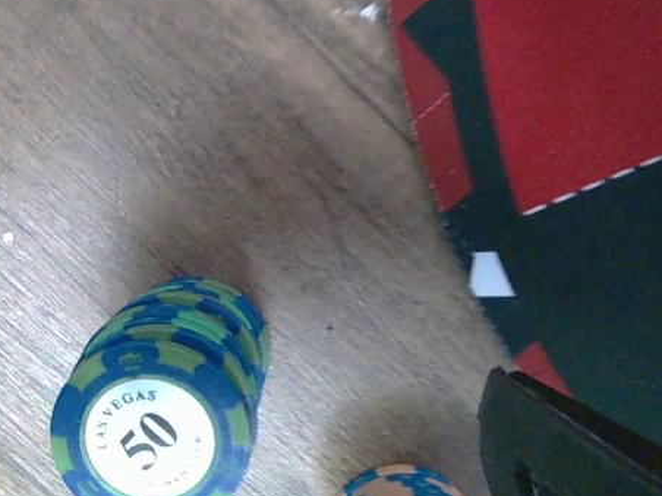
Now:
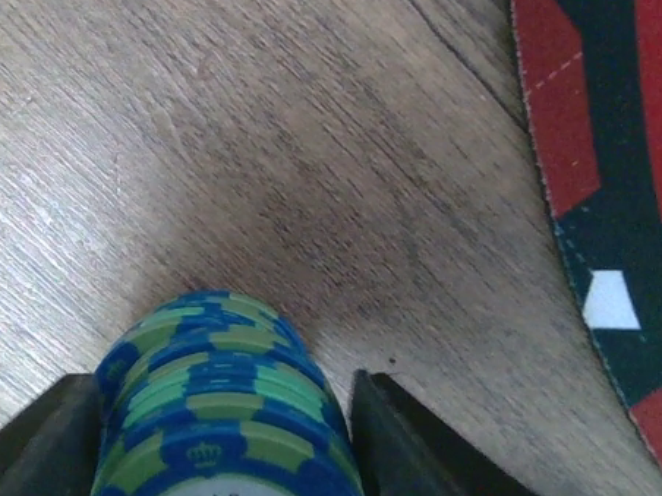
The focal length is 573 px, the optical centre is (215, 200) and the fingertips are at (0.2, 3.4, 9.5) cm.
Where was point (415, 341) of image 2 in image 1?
[347, 312]
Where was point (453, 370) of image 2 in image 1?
[378, 335]
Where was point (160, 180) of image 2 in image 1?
[149, 194]
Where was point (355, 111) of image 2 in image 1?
[291, 139]
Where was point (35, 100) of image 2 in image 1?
[58, 137]
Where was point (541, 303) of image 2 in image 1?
[440, 280]
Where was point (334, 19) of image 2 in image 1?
[272, 74]
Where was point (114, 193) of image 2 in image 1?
[116, 205]
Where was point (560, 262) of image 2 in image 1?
[450, 247]
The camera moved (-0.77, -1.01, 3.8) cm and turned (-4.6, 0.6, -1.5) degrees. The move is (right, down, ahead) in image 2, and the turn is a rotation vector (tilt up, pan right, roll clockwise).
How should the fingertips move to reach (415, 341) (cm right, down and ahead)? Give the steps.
Match in image 1: (347, 312)
Lens distortion: small
Corrected for the turn = (347, 312) rotated by (4.6, -0.6, 1.5) degrees = (337, 268)
Shift in x = 337 - 415 = -78 px
Pixels from centre = 337 - 215 = 122 px
Depth = (focal length * move right - pixels from centre * move ahead) / shift = (573 * (-0.77) - 122 * 3.8) / (-78) = (-441.21 - 463.6) / (-78) = -904.81 / (-78) = 11.6 cm
Right of the camera = (x - centre x) * depth / focal length = (415 - 215) * 11.6 / 573 = 4.0 cm
Down from the camera = (y - centre y) * depth / focal length = (341 - 200) * 11.6 / 573 = 2.9 cm
From the fingertips = (right, down, depth) - fingertips = (4.0, 2.9, 11.6) - (0.2, 3.4, 9.5) = (3.8, -0.5, 2.1) cm
Is that point where the fingertips would close? no
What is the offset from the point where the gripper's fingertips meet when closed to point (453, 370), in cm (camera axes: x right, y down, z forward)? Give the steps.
Match in image 1: (378, 335)
Lens distortion: small
Corrected for the turn = (378, 335) rotated by (4.6, -0.6, 1.5) degrees = (366, 291)
Shift in x = 366 - 453 = -87 px
Pixels from centre = 366 - 215 = 151 px
Depth = (focal length * move right - pixels from centre * move ahead) / shift = (573 * (-0.77) - 151 * 3.8) / (-87) = (-441.21 - 573.8) / (-87) = -1015.01 / (-87) = 11.7 cm
Right of the camera = (x - centre x) * depth / focal length = (453 - 215) * 11.7 / 573 = 4.9 cm
Down from the camera = (y - centre y) * depth / focal length = (370 - 200) * 11.7 / 573 = 3.5 cm
From the fingertips = (right, down, depth) - fingertips = (4.9, 3.5, 11.7) - (0.2, 3.4, 9.5) = (4.7, 0.1, 2.2) cm
Is that point where the fingertips would close? no
